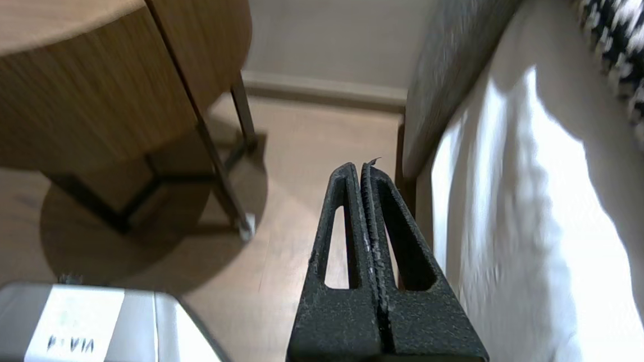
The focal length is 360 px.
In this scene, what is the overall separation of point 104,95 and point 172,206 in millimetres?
561

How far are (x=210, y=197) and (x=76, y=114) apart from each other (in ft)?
1.805

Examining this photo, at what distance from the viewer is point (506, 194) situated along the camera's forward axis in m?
0.317

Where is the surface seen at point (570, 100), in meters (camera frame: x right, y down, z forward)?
(0.184, -0.060, 0.265)

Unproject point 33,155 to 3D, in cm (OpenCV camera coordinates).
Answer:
(-27.0, -2.4, 33.3)

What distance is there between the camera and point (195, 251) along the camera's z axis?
2.550ft

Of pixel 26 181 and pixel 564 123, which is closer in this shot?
pixel 564 123

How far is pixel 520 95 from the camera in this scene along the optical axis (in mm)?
316

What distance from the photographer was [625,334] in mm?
194

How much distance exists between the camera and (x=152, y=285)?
0.740 meters

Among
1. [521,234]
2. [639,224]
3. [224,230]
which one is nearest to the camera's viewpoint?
[639,224]

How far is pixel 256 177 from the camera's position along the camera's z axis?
887mm

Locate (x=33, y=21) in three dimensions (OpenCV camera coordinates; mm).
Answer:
(-217, -120, 267)

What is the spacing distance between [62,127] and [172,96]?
0.323 ft

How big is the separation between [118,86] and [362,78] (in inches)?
26.44

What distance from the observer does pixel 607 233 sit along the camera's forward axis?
217 millimetres

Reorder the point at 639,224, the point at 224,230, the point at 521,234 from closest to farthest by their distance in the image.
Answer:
1. the point at 639,224
2. the point at 521,234
3. the point at 224,230

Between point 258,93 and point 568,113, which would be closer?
point 568,113

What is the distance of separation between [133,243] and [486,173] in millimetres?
731

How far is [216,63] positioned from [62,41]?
0.146m

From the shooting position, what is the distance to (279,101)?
3.395 feet

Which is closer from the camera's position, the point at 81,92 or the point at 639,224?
the point at 639,224

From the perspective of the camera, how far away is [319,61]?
0.869m
